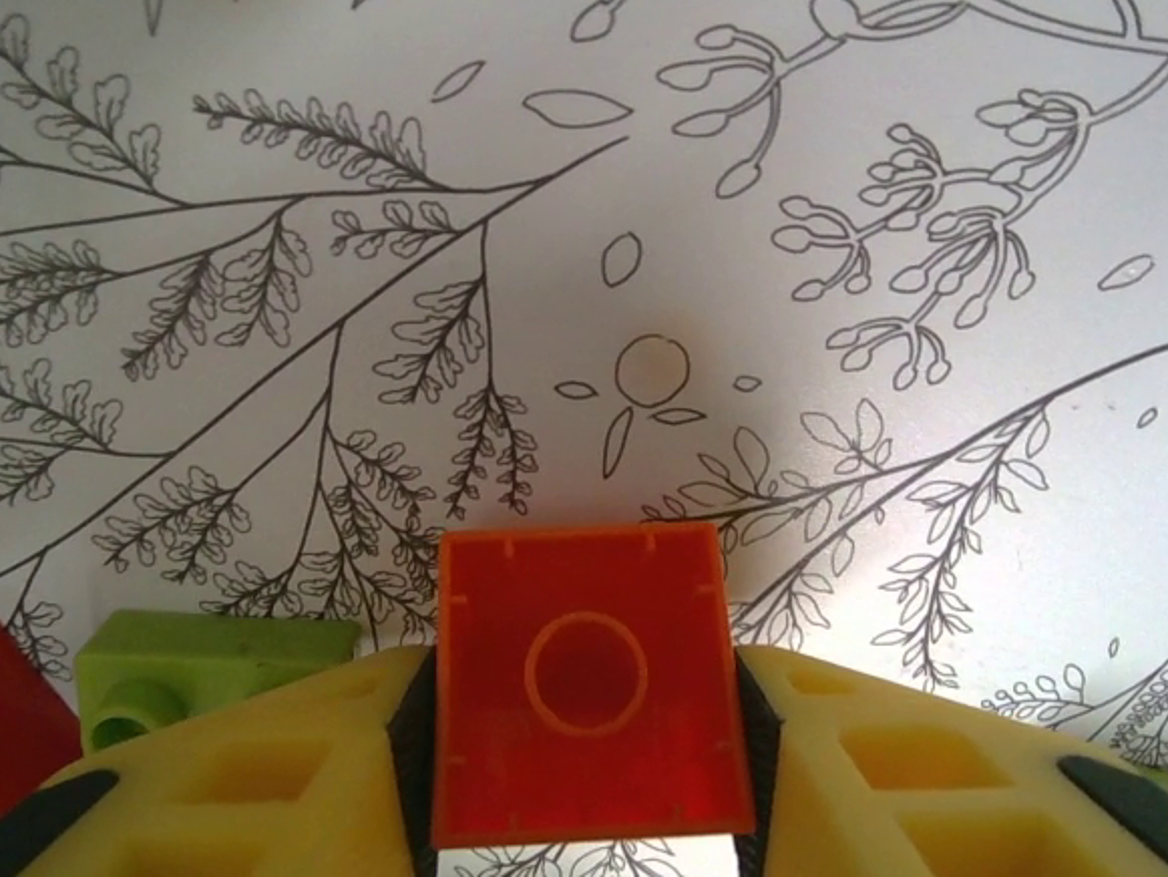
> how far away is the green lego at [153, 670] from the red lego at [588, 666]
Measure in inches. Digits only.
2
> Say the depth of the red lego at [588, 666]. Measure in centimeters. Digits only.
8
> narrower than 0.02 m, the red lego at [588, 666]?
No
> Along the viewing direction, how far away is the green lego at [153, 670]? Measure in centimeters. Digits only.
9
